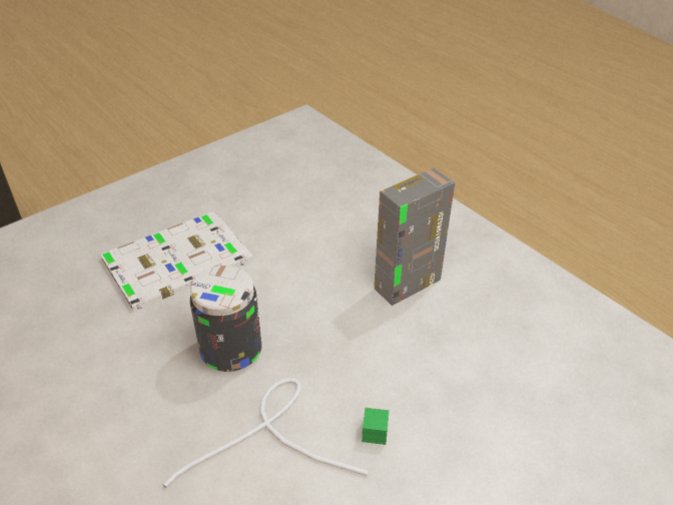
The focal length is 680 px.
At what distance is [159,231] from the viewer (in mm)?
1052

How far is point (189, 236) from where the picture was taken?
1043mm

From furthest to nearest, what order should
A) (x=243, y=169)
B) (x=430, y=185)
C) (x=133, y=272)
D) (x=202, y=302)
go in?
(x=243, y=169) > (x=133, y=272) > (x=430, y=185) > (x=202, y=302)

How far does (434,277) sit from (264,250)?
259mm

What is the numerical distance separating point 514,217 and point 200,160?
123.2cm

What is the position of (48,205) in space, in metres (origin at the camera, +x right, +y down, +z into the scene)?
(-0.928, -0.150, 2.182)

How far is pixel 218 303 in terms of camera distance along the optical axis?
79.0cm

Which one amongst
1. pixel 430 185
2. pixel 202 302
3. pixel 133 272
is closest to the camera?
pixel 202 302

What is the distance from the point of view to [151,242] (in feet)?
3.39

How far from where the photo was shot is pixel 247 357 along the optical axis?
853 millimetres

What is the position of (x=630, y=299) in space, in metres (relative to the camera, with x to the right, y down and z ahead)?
(0.811, 0.129, 1.885)

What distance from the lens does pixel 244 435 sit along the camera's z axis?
2.585 feet

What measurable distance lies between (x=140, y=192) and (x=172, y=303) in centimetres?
27.5

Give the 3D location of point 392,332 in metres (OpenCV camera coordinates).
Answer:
(0.075, 0.107, 0.915)

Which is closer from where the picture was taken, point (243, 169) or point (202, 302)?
point (202, 302)

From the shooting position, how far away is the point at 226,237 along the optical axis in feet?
3.42

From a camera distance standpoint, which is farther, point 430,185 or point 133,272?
point 133,272

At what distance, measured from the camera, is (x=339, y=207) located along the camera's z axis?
1116mm

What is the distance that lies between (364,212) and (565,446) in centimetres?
48.3

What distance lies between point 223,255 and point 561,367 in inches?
19.61

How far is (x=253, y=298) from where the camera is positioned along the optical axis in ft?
2.69

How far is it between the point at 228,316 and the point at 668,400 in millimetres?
545
